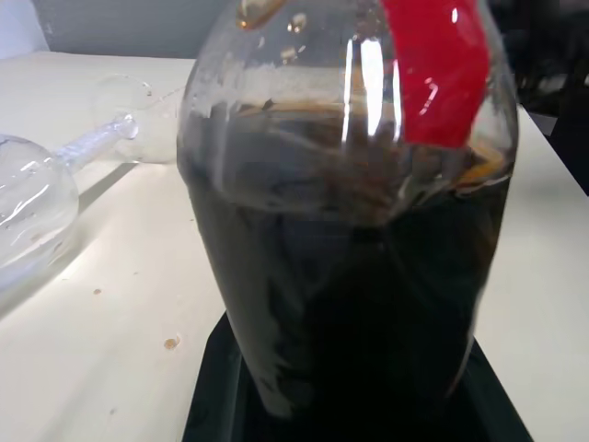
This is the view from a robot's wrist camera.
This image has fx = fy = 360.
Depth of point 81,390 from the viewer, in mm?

It's roughly 145 millimetres from the lens.

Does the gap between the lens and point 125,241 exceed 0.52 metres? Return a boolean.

false

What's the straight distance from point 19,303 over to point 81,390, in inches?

I'd say 2.6 inches.

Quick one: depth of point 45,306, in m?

Close to 0.179 metres.

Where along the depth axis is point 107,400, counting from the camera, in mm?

Depth: 141 millimetres.

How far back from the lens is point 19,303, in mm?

Approximately 179 millimetres.

